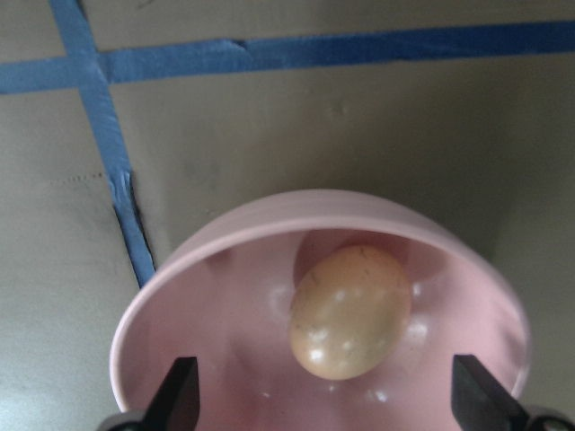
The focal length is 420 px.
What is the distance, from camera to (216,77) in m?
0.138

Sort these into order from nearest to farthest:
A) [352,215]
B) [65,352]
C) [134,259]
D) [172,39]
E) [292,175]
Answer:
[352,215], [172,39], [292,175], [134,259], [65,352]

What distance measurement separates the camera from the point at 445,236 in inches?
4.72

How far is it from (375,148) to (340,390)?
108mm

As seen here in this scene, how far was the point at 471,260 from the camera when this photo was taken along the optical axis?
12.2 centimetres

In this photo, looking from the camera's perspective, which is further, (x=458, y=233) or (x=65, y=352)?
(x=65, y=352)

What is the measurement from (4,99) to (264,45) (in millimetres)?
90

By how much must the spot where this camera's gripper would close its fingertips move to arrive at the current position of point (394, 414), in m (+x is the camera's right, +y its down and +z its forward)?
(0.033, 0.027, 0.018)

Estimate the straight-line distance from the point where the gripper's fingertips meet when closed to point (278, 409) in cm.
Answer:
3.5

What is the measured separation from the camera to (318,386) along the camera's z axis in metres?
0.185

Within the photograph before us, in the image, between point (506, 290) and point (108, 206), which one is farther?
point (108, 206)

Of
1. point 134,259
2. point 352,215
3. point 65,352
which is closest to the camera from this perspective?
point 352,215

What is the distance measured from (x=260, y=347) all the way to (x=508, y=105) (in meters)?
0.135

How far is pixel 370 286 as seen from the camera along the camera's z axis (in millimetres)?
143

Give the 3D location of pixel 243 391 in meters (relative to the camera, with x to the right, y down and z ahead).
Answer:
(-0.020, 0.074, 0.174)

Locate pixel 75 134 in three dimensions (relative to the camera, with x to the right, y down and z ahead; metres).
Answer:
(-0.076, -0.029, 0.147)

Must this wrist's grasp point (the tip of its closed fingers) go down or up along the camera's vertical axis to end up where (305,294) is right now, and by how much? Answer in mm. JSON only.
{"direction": "up", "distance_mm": 30}

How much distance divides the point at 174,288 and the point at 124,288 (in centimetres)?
4.8

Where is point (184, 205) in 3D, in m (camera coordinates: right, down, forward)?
(-0.042, -0.004, 0.162)

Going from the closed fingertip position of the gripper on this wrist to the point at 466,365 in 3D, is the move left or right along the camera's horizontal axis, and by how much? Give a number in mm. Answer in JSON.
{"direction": "right", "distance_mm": 45}

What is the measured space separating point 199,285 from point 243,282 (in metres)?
0.018

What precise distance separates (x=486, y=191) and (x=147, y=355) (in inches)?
5.50

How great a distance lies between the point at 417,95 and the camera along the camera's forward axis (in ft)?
0.466

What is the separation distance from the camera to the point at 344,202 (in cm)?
12.2

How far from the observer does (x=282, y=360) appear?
183 mm

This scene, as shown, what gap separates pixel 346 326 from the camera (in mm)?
144
